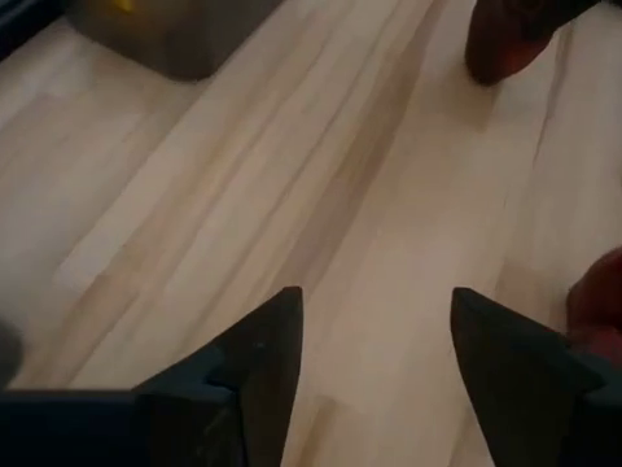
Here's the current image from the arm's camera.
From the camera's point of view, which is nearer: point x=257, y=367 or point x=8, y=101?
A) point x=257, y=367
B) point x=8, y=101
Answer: A)
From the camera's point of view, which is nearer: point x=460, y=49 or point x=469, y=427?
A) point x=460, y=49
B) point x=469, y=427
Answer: B)
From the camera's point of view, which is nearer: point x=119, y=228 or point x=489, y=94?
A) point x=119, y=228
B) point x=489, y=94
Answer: A)
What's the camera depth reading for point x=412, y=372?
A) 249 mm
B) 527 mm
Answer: A)
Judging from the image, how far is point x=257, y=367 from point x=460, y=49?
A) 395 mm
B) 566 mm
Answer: A)
